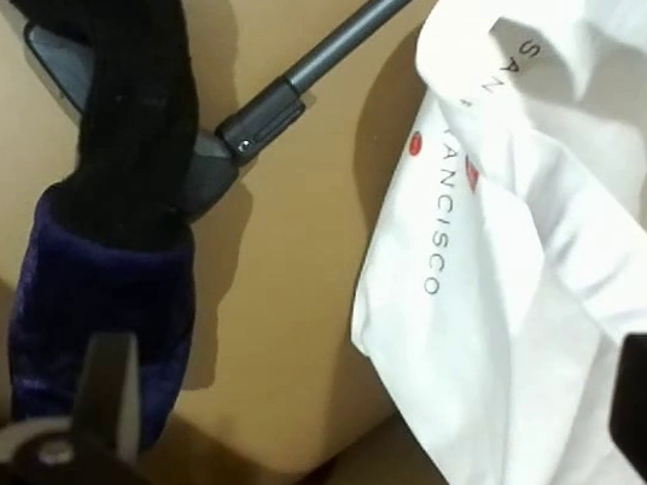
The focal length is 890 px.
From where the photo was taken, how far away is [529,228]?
41.9 cm

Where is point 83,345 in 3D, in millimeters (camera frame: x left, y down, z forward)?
(135, 58, 487)

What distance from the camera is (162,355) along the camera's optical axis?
0.511 metres

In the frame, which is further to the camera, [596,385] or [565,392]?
[565,392]

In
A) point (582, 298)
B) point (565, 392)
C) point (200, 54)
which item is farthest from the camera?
point (200, 54)

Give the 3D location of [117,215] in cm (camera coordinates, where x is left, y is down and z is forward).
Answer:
(10.8, -1.4, 45.4)

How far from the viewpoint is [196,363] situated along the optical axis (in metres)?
0.585

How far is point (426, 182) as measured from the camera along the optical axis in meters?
0.506

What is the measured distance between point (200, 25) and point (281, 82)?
0.180 ft

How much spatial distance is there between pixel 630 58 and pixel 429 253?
0.477ft

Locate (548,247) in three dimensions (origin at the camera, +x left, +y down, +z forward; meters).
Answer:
(-0.078, 0.002, 0.326)

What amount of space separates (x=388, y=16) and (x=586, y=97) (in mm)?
117

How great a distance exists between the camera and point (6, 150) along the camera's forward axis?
505 mm

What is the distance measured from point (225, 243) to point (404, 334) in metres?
0.123

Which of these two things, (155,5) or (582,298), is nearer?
(582,298)

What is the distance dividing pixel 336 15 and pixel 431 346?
0.649 feet

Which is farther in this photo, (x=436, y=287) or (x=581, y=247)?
(x=436, y=287)

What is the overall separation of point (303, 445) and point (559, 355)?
11.51 inches

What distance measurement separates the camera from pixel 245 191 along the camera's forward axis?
0.535m

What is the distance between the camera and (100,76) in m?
0.429

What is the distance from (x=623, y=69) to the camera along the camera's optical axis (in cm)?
44.8

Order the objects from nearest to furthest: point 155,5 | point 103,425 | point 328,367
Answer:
1. point 103,425
2. point 155,5
3. point 328,367

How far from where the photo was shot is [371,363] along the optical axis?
0.608 meters
